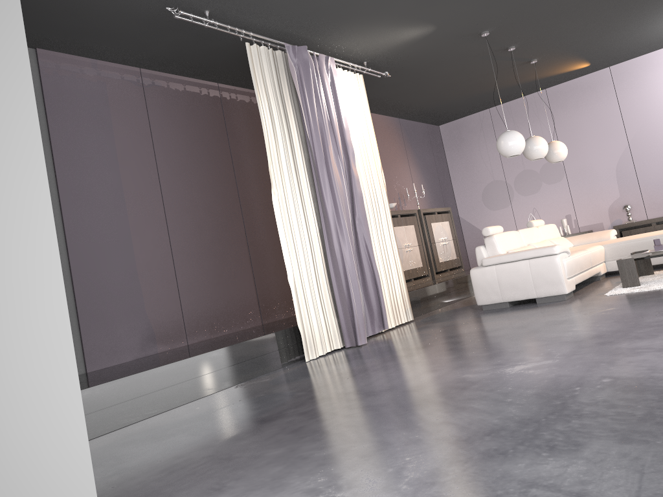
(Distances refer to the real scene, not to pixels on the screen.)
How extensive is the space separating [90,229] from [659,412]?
427 centimetres

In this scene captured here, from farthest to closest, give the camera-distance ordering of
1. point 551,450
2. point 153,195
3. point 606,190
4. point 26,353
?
point 606,190 → point 153,195 → point 26,353 → point 551,450

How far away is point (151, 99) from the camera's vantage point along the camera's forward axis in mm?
5587

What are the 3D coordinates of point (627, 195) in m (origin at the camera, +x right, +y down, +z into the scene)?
(4.59, -0.38, 8.90)

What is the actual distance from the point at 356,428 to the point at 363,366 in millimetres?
1552

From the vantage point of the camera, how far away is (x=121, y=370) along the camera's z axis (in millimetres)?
4153

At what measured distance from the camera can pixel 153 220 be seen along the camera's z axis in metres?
5.31

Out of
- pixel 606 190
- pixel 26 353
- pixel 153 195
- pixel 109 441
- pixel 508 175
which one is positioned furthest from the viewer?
pixel 508 175

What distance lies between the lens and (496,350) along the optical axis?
12.1 feet

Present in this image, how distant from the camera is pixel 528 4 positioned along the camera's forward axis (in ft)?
19.4

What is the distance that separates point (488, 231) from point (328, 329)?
225cm

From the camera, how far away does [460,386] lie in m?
2.91

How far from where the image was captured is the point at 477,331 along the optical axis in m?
4.63

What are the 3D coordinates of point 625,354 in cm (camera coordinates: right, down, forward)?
(148, 68, 289)

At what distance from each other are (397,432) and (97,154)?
3.80m

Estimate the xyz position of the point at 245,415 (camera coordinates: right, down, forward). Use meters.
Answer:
(-0.49, 1.11, 3.25)

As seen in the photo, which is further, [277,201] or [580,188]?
[580,188]

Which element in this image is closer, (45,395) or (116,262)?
(45,395)

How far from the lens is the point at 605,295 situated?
17.3 feet

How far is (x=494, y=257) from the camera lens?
5.86 metres

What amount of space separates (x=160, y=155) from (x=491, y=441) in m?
4.38

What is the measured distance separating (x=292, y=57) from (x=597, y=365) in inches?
149

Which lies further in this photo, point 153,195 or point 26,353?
point 153,195
